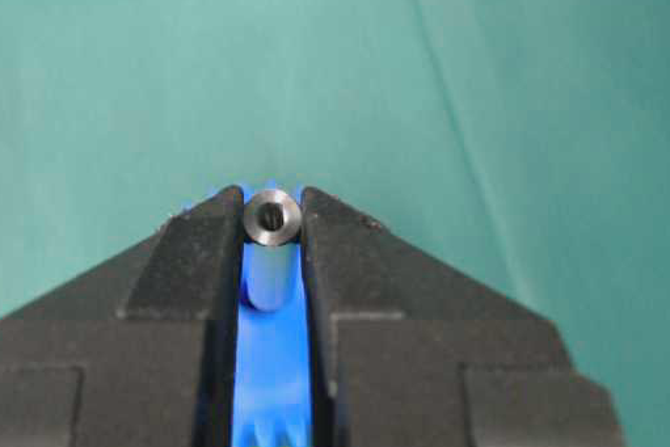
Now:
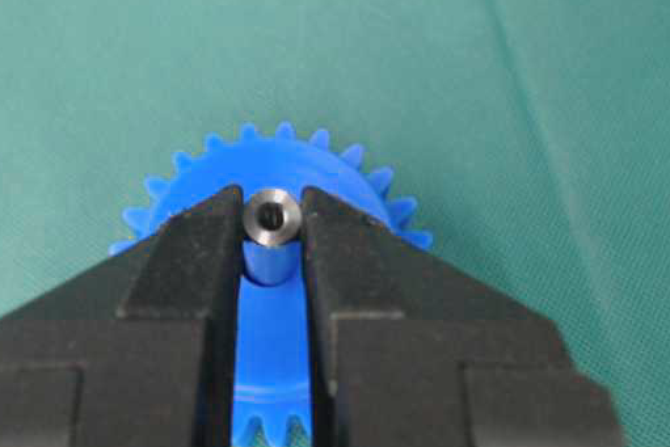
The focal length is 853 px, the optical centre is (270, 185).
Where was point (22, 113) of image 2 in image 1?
[55, 177]
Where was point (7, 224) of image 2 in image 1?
[42, 269]
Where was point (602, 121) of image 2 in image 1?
[534, 181]
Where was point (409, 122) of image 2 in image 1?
[375, 183]
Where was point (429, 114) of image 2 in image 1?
[391, 176]
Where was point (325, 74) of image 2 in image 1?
[306, 143]
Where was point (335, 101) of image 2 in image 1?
[313, 166]
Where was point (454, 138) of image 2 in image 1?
[411, 196]
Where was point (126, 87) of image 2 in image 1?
[141, 155]
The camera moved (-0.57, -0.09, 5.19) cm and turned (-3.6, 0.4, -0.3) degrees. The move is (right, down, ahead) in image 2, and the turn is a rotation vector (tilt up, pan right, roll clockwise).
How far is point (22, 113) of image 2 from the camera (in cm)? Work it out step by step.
Match in image 1: (55, 177)
Lens distortion: small
Corrected for the turn = (55, 177) rotated by (3.6, -0.4, 0.3) degrees = (48, 122)
Shift in x = 48 - 22 = 26 px
Pixels from centre = 48 - 270 = -222 px
Depth = (focal length * move right - pixels from centre * move ahead) / shift = (853 * (-0.57) - (-222) * 5.19) / 26 = (-486.21 - (-1152.18)) / 26 = 665.97 / 26 = 25.6 cm
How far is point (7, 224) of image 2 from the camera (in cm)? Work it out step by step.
Match in image 1: (42, 269)
Lens distortion: small
Corrected for the turn = (42, 269) rotated by (3.6, -0.4, 0.3) degrees = (36, 214)
Shift in x = 36 - 7 = 29 px
Pixels from centre = 36 - 270 = -234 px
Depth = (focal length * move right - pixels from centre * move ahead) / shift = (853 * (-0.57) - (-234) * 5.19) / 29 = (-486.21 - (-1214.46)) / 29 = 728.25 / 29 = 25.1 cm
